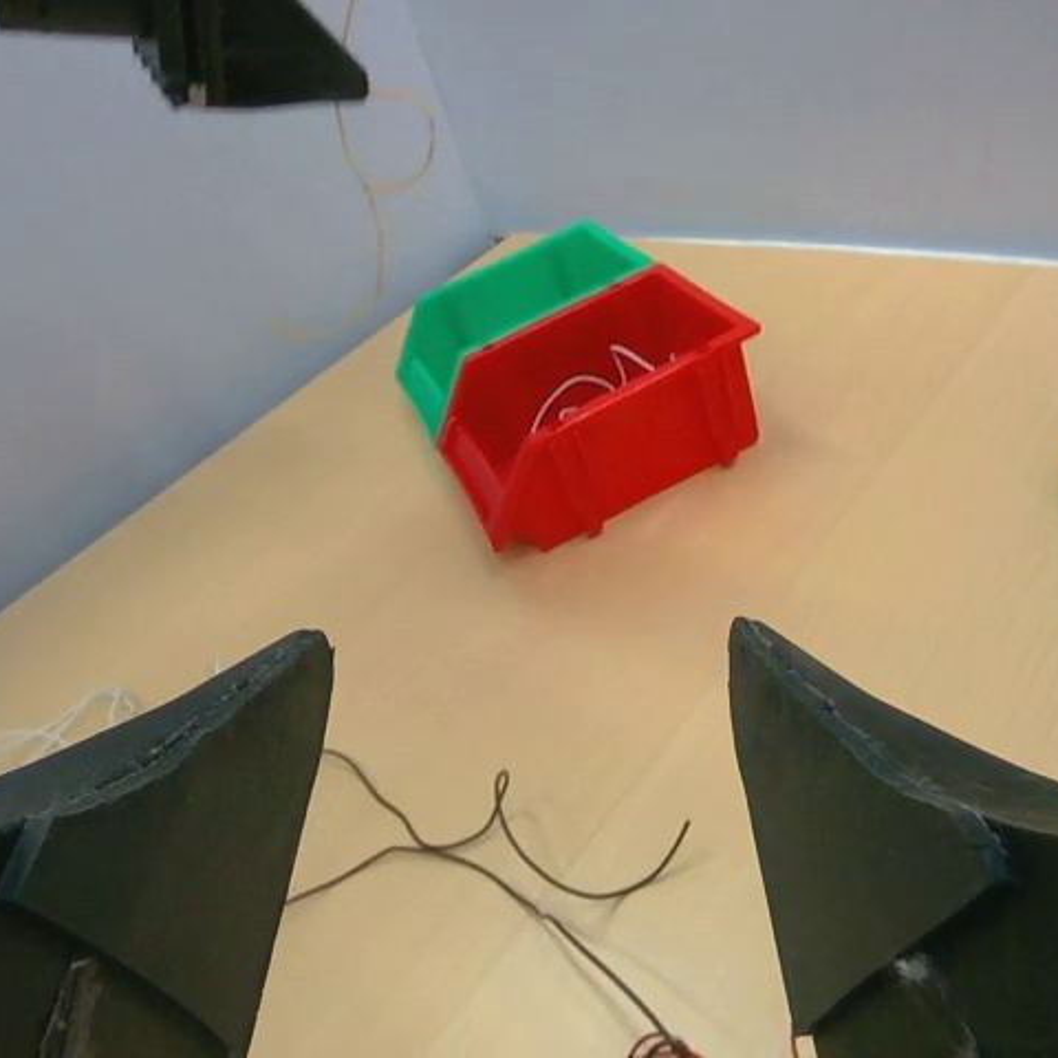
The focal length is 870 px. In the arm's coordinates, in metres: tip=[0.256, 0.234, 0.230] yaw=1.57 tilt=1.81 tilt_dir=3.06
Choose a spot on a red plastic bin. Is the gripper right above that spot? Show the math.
Red plastic bin: pixel (560, 435)
Spot straight below the gripper: below the image
Error right in the image ≈ -0.027 m
Error up in the image ≈ 0.282 m
Image right, in the arm's axes = (cos(yaw), sin(yaw)) = (cos(1.57), sin(1.57)) = (0.001, 1.000)
Image up, in the arm's axes = (-sin(yaw), cos(yaw)) = (-1.000, 0.001)
Move = error right × image right + error up × image up = -0.027 × (0.001, 1.000) + 0.282 × (-1.000, 0.001) = (-0.282, -0.027) m
Goal = tip + move = (0.256, 0.234) + (-0.282, -0.027) = (-0.026, 0.207) m
Distance to move = √((-0.282)² + (-0.027)²) = 0.283 m
Lined up (within 0.02 m)? 0.283 ≥ 0.02, so no
